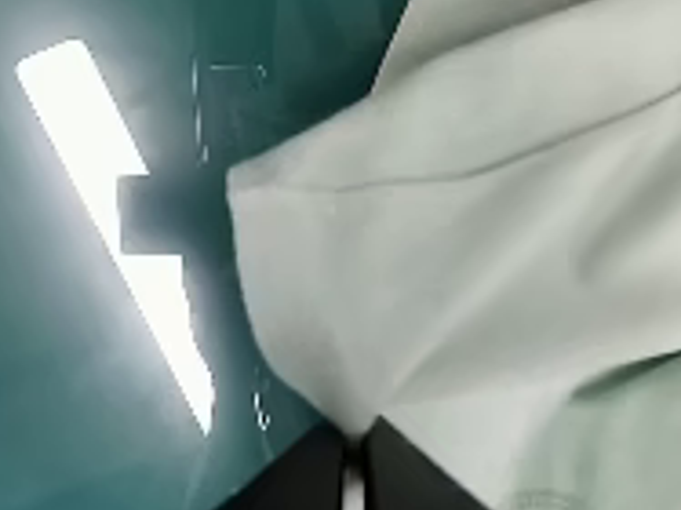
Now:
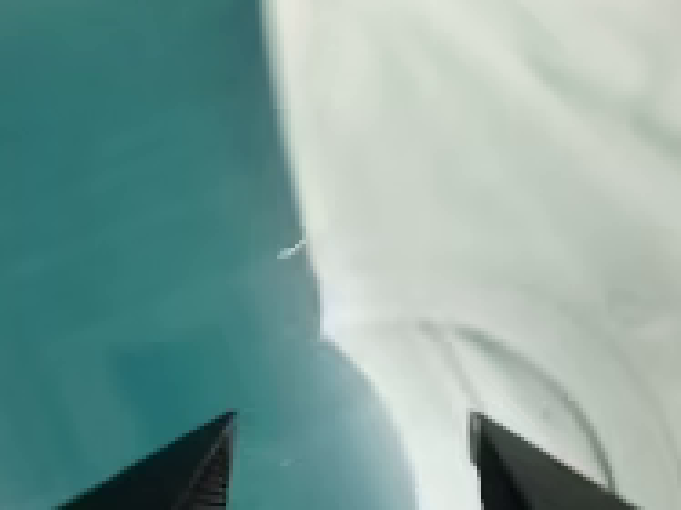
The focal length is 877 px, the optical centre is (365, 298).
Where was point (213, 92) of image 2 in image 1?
out of view
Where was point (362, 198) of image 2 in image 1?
out of view
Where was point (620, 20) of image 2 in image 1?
out of view
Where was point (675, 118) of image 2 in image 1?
out of view
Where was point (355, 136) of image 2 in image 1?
out of view
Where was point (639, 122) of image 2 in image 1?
out of view
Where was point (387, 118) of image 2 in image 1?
out of view
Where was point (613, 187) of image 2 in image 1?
out of view
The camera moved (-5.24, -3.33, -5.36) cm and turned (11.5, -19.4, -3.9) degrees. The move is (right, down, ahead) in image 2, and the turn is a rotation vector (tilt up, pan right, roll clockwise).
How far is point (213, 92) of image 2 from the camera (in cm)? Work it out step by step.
In image 1: out of view, so can't triangulate
Depth ≈ 31.7 cm
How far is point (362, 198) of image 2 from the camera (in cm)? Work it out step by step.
In image 1: out of view, so can't triangulate
Depth ≈ 31.6 cm
